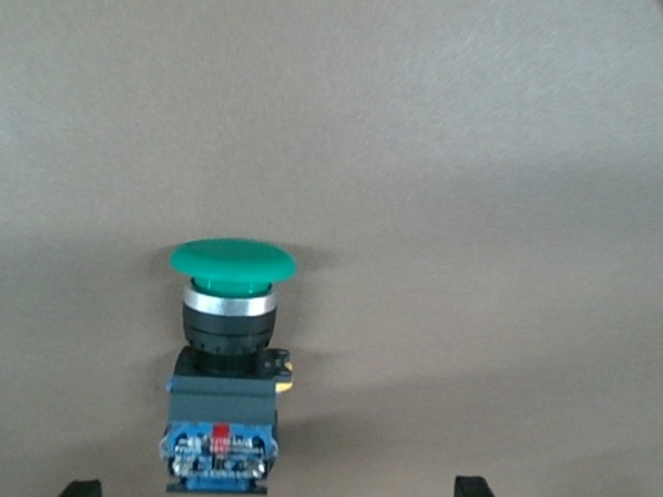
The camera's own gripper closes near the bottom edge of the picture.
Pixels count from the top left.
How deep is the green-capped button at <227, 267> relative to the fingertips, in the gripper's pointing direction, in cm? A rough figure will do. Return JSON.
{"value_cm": 2}
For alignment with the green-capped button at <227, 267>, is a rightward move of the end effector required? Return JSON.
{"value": false}
